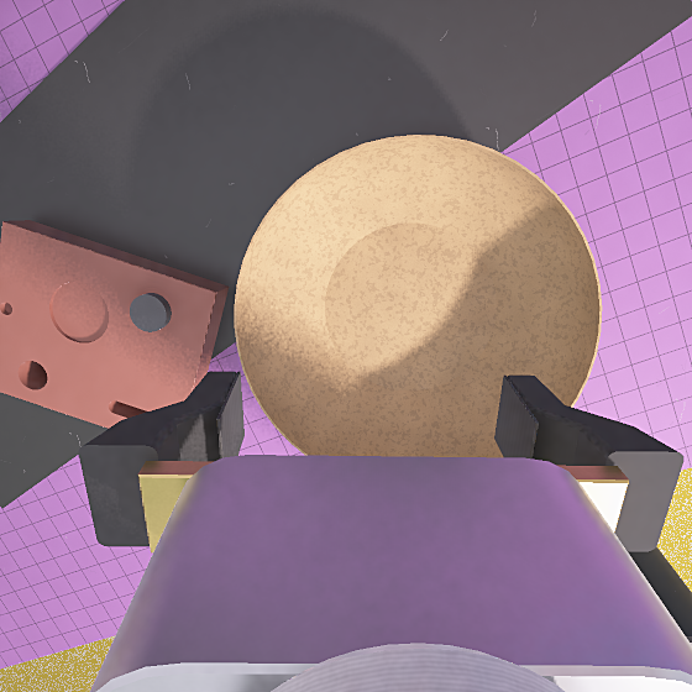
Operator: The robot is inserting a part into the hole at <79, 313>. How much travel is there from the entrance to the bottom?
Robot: 3 mm
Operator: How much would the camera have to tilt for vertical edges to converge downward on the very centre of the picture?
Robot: 16°
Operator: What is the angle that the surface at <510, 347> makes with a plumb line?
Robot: 57°
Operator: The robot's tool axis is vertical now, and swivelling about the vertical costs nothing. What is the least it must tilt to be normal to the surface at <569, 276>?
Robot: 59°
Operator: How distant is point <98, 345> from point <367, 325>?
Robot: 194 mm
